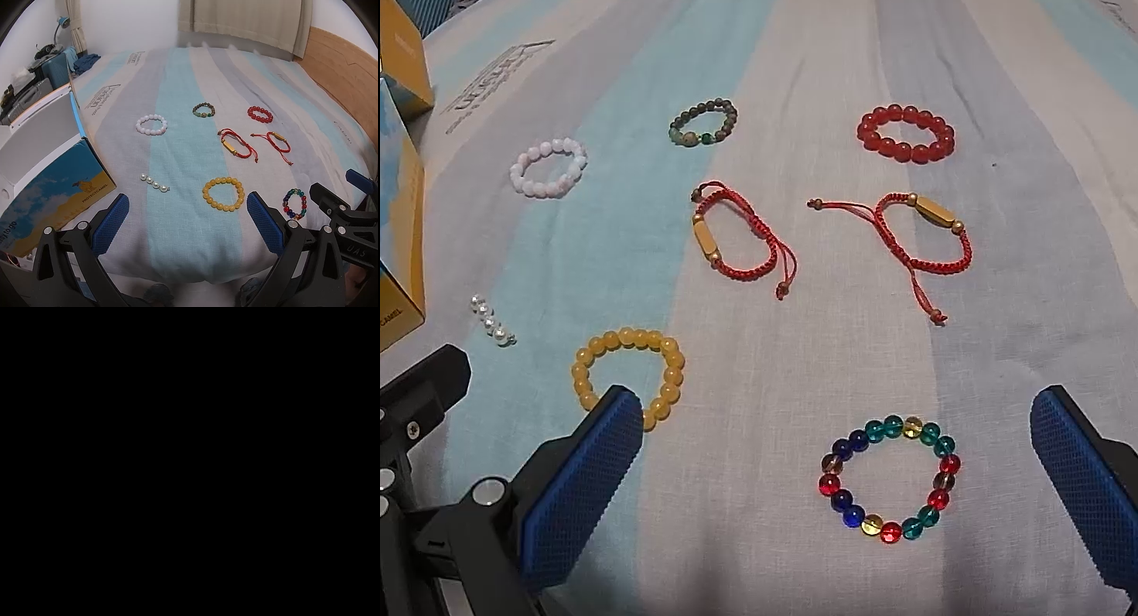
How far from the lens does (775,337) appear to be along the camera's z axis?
10.43 inches

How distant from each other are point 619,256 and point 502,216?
0.421 feet

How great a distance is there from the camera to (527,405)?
0.841 feet

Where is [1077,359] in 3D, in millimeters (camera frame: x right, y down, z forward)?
(181, 34, 232)

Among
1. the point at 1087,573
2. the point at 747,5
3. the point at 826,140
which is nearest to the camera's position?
the point at 1087,573

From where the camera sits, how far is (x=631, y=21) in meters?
0.60

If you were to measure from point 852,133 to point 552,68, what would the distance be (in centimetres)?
41.3

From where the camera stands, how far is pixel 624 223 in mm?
327

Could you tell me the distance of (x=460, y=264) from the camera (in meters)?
0.32

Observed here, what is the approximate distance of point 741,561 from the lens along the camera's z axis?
20.1 centimetres

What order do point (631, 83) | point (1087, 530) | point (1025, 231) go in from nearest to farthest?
1. point (1087, 530)
2. point (1025, 231)
3. point (631, 83)

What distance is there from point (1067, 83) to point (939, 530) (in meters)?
0.49

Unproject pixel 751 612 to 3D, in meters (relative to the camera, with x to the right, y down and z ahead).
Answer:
(-0.010, 0.141, 0.189)

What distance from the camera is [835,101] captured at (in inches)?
15.64

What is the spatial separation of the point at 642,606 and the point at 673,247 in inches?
8.45

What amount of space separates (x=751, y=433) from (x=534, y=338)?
0.15 metres

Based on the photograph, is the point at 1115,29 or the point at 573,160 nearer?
the point at 573,160

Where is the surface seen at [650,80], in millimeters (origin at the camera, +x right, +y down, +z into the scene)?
(-123, -235, 458)

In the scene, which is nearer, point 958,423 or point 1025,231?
point 958,423

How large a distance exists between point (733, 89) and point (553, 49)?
35.3 centimetres

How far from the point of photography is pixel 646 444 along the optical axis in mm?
236

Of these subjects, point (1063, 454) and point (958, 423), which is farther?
point (958, 423)

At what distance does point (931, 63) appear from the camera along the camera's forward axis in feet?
1.44
